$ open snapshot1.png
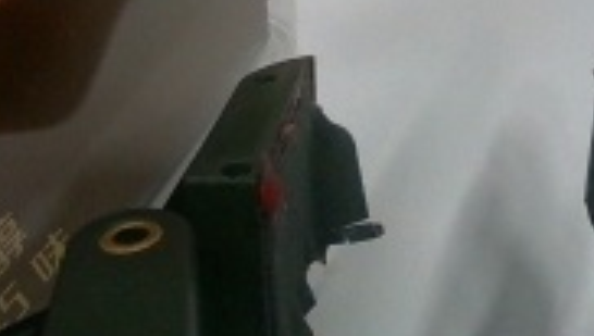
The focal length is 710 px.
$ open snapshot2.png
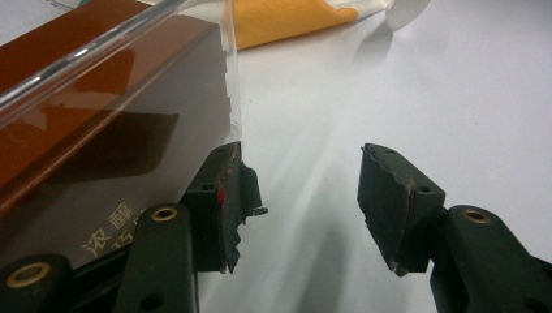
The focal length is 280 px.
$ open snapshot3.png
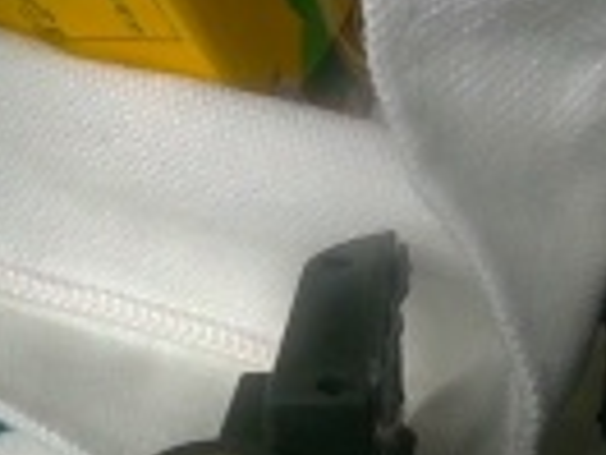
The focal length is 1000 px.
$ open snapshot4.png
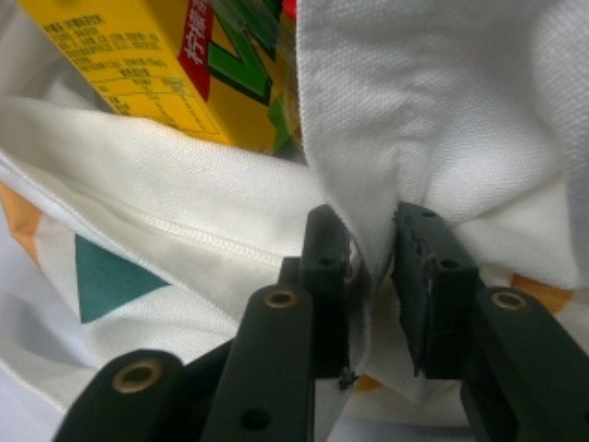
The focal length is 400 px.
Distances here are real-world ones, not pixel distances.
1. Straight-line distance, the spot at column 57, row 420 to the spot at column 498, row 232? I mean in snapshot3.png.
54 mm
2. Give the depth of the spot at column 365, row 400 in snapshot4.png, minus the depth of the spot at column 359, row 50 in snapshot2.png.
-99 mm
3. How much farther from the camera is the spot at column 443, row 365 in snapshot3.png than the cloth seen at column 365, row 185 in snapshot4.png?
21 mm
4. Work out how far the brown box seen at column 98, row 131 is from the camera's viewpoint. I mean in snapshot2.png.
67 mm
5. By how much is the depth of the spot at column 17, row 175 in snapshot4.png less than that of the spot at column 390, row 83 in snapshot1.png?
24 mm
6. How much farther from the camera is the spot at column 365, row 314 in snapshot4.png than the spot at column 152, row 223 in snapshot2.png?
27 mm
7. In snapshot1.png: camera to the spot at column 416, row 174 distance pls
130 mm
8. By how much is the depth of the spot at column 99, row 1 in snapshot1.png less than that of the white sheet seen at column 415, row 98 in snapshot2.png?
81 mm
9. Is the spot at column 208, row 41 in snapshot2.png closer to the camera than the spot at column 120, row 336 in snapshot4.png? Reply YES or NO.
YES
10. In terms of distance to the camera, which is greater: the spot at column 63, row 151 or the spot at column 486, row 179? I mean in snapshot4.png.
The spot at column 63, row 151
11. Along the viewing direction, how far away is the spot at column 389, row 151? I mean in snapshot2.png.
89 mm
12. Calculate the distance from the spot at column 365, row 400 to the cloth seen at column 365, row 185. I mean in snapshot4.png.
54 mm
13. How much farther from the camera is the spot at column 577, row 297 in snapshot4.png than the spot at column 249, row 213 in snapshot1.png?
24 mm
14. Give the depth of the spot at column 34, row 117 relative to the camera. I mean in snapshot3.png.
127 mm
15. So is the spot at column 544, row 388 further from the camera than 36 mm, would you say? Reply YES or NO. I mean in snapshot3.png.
YES
